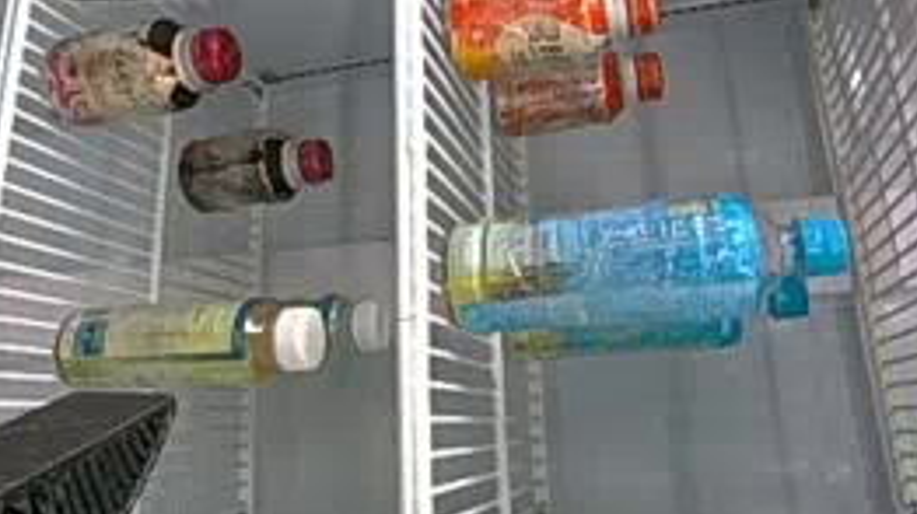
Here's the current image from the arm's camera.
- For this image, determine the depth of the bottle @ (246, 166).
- Depth: 63.5 cm.
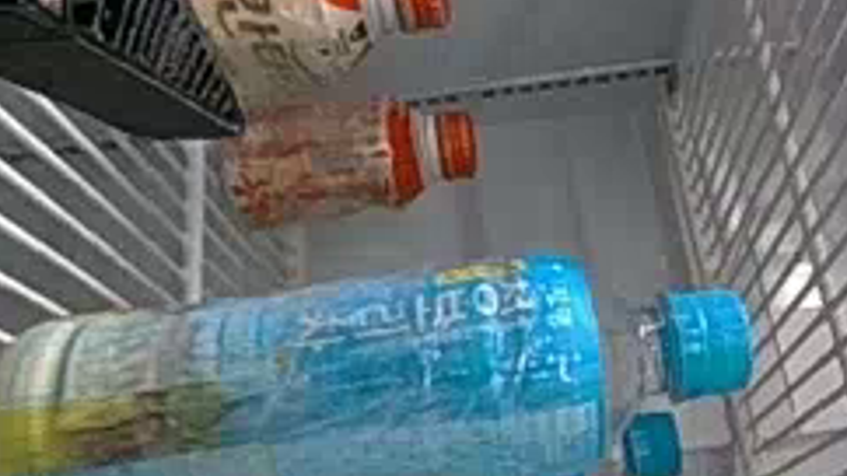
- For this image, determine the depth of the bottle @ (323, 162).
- Depth: 38.8 cm.
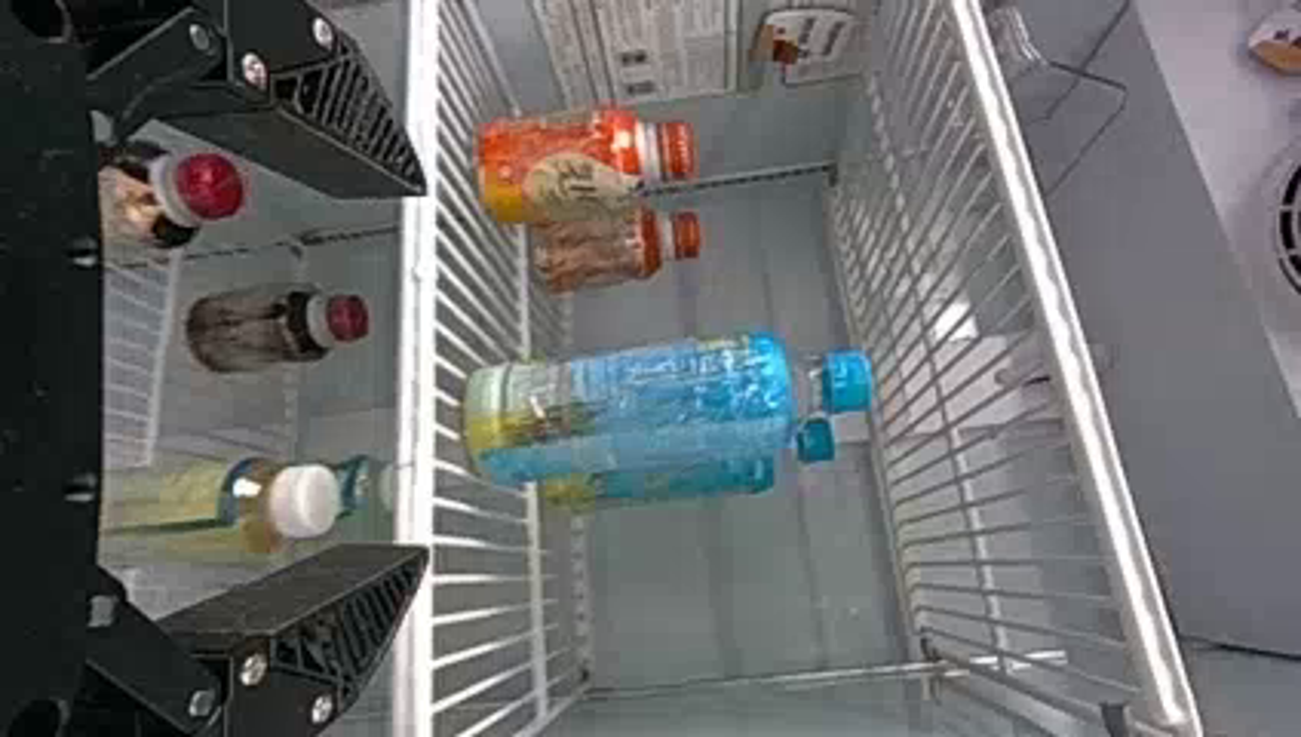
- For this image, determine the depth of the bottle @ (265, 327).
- Depth: 51.3 cm.
